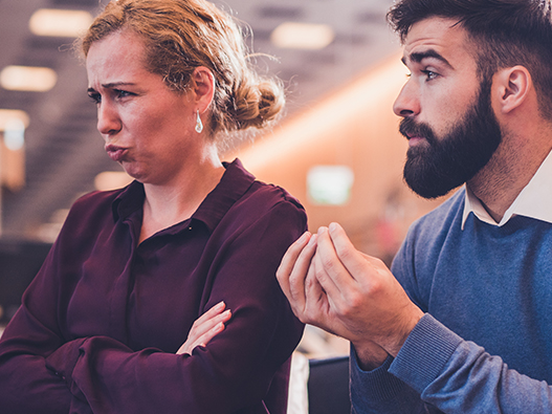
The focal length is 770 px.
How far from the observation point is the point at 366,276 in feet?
3.53

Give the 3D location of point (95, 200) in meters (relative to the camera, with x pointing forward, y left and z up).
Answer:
(1.60, 0.36, 0.01)

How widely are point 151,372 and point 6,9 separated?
742cm

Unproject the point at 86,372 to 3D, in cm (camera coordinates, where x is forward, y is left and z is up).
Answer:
(127, 30, -27)

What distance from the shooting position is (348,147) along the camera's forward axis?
11180mm

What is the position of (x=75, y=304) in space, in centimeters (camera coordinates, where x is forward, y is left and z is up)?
(143, 36, -18)

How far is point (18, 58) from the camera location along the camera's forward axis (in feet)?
31.1

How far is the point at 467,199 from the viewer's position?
1.35 m

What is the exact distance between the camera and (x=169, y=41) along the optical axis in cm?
142

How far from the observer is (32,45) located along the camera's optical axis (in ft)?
29.5

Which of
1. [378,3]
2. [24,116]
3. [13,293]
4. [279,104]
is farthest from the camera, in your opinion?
[24,116]

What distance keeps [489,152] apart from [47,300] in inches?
33.8

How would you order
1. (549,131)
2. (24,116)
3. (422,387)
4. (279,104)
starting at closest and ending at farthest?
(422,387)
(549,131)
(279,104)
(24,116)

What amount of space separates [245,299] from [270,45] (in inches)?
314

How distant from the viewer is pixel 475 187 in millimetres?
1319

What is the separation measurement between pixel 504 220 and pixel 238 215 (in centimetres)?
47

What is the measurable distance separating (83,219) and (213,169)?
0.91 feet

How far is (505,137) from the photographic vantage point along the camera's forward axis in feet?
4.23

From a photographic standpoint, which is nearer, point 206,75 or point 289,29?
point 206,75

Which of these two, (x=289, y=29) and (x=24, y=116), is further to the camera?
(x=24, y=116)

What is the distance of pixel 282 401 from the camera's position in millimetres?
1437

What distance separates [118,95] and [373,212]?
9210 mm

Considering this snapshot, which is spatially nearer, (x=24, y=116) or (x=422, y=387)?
(x=422, y=387)
